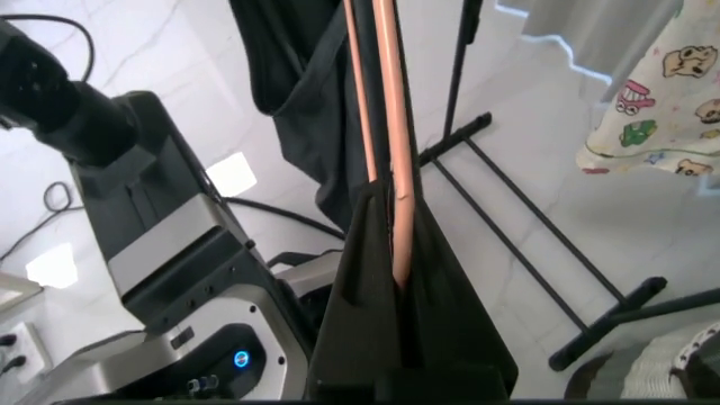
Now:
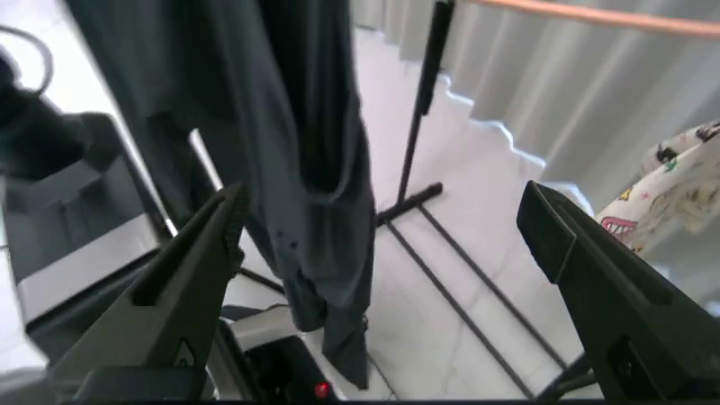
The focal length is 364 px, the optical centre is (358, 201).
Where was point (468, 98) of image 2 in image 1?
[521, 10]
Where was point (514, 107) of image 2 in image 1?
[575, 17]
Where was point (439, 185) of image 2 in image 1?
[487, 115]
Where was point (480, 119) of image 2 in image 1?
[535, 34]
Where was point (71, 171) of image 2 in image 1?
[130, 155]
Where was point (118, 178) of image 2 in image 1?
[172, 159]
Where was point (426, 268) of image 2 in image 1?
[476, 204]
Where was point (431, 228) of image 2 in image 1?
[480, 163]
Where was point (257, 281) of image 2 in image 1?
[309, 225]
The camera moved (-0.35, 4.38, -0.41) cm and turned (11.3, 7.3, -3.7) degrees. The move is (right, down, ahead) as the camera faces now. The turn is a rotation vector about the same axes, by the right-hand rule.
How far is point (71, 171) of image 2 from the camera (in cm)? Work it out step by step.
Match in image 1: (130, 155)
Lens distortion: small
With the camera's turn undone = (130, 155) rotated by (-11.3, -7.3, 3.7) degrees = (64, 209)
Shift in y = 209 - 171 = 38 px
Pixels from centre = 209 - 201 = 8 px
Depth = (focal length * move down - pixels from centre * move ahead) / shift = (364 * 4.38 - 8 * (-0.41)) / 38 = (1594.32 - (-3.28)) / 38 = 1597.6 / 38 = 42.0 cm
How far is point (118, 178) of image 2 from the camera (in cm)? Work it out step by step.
Match in image 1: (172, 159)
Lens distortion: small
With the camera's turn undone = (172, 159) rotated by (-11.3, -7.3, 3.7) degrees = (112, 216)
Shift in y = 216 - 178 = 38 px
Pixels from centre = 216 - 201 = 15 px
Depth = (focal length * move down - pixels from centre * move ahead) / shift = (364 * 4.38 - 15 * (-0.41)) / 38 = (1594.32 - (-6.15)) / 38 = 1600.47 / 38 = 42.1 cm
